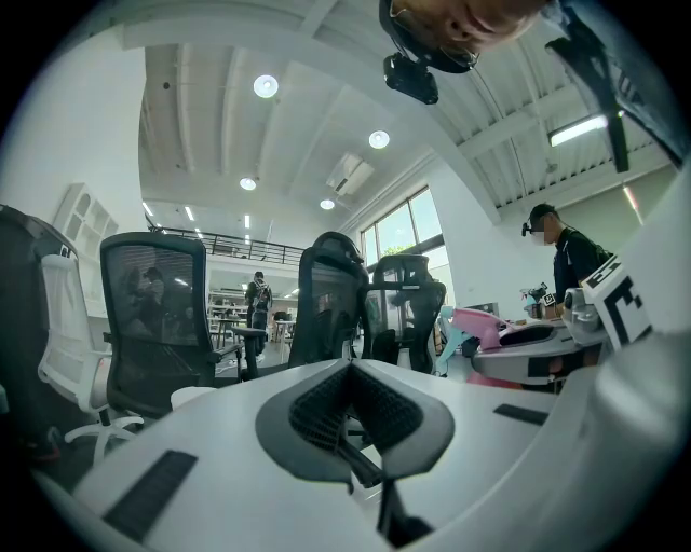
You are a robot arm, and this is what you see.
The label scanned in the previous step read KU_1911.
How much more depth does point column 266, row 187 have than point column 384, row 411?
469.3 cm

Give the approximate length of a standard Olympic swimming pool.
A standard Olympic swimming pool is 50 metres long.

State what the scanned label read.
KU_1911

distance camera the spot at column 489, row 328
13.7 cm

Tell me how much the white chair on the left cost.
I can't tell what the white chair cost from a photo.

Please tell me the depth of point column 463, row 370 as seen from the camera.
168.5 cm

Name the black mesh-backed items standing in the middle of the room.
Office chairs

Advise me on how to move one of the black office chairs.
Hold it firmly by the backrest or armrests and push it slowly, keeping clear of people and tables.

